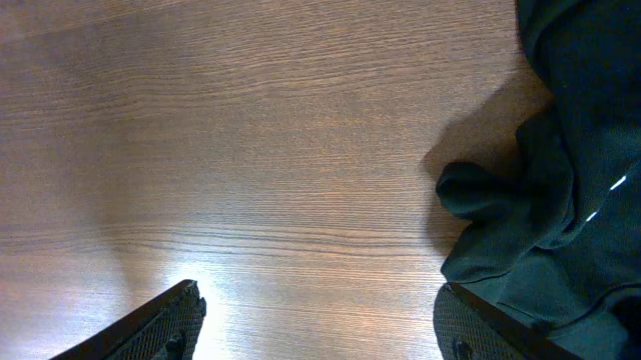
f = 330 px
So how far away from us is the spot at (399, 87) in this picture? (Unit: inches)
11.7
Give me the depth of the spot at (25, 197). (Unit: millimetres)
442
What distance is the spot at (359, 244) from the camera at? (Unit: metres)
0.338
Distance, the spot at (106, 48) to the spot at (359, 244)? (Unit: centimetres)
35.4
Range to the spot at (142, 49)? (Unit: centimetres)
35.1
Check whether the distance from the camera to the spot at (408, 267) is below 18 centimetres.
no
